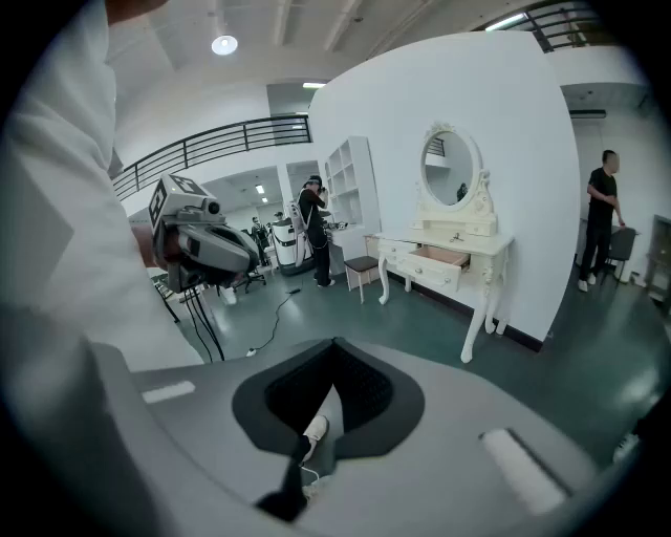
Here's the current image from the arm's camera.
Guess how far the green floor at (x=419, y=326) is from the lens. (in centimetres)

123.7cm

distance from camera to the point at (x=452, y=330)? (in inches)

42.7in

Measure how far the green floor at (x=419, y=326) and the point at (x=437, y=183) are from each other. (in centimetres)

125.1cm

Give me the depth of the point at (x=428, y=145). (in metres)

1.023m

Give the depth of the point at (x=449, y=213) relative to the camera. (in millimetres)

1076mm

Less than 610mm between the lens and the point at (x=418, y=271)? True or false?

False

